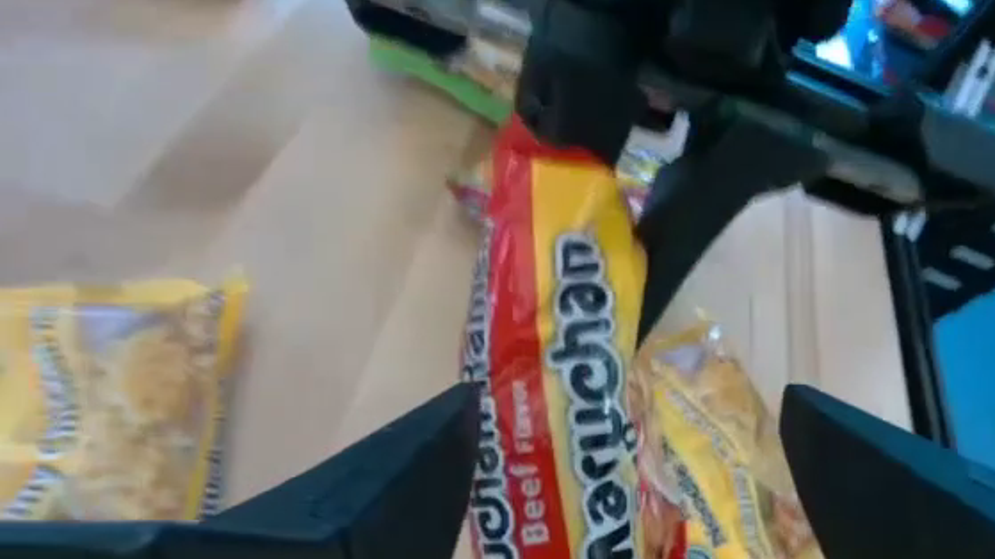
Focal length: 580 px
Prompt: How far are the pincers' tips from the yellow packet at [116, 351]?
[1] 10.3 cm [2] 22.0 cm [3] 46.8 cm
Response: 2

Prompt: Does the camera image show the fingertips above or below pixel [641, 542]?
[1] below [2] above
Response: 2

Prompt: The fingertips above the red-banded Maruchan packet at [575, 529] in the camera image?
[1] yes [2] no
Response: 1

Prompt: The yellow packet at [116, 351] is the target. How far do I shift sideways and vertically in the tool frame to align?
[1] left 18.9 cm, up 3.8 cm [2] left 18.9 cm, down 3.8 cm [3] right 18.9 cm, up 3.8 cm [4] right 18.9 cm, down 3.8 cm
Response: 2

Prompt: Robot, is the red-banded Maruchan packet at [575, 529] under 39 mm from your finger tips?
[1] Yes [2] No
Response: 1

